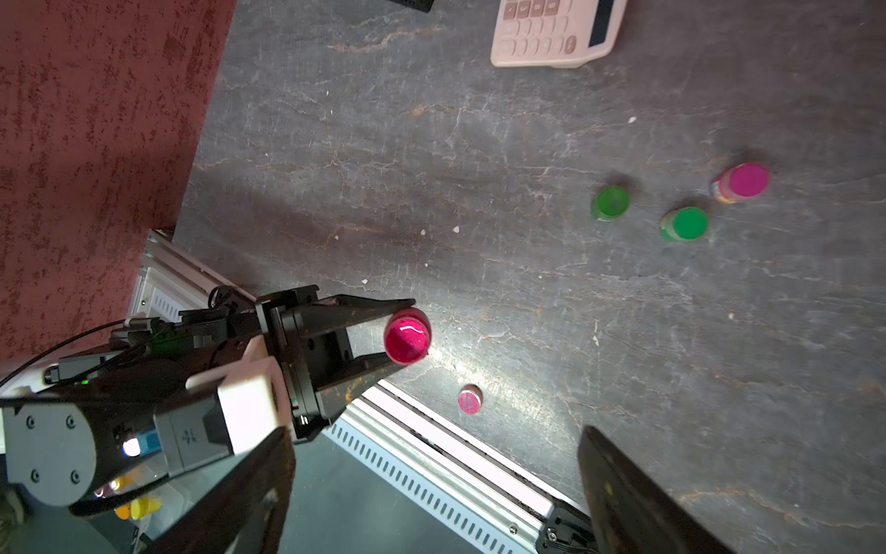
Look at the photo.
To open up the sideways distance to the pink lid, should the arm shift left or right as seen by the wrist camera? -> left
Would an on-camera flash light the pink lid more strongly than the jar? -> no
